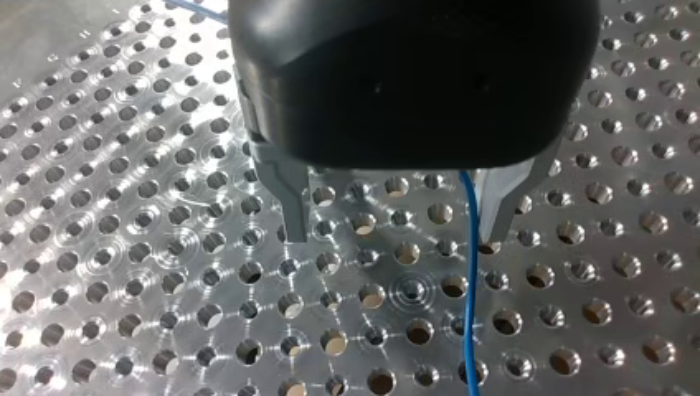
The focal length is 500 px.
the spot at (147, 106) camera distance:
0.227 m
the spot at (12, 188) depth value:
0.213 m
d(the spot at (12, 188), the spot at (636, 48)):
0.270 m
